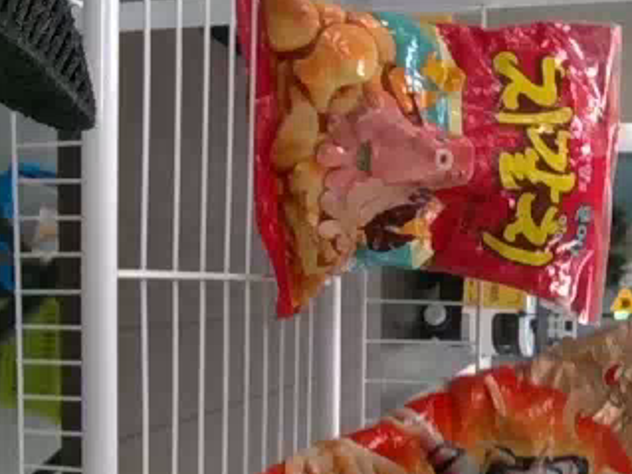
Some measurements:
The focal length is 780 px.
### Depth estimate for point x=518, y=161, please.
(A) 70.5cm (B) 39.9cm
(B) 39.9cm

### What's the camera's distance to point x=460, y=221?
(A) 69.1cm (B) 41.8cm (C) 189.3cm (D) 114.4cm
(B) 41.8cm

### Tell me if point x=520, y=211 is beyond 97cm from the camera.
(A) Yes (B) No
(B) No

### Would you say point x=407, y=262 is behind point x=529, y=344, depth-wise, from the camera's view?
(A) No (B) Yes
(A) No

### Can you tell how far point x=292, y=112 is from the camera?
(A) 39.9cm (B) 11.3cm (C) 21.2cm (D) 74.9cm
(A) 39.9cm

